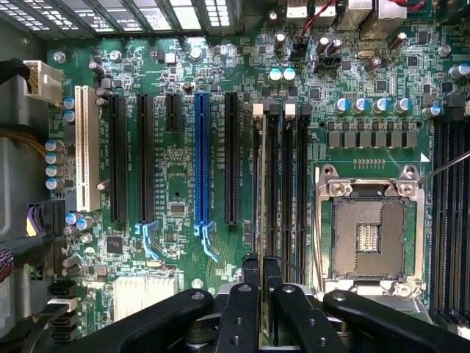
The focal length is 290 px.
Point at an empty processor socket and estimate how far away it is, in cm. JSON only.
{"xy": [367, 236], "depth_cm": 20.1}
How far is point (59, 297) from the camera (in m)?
0.210
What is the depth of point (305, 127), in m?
0.194
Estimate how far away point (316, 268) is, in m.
0.202
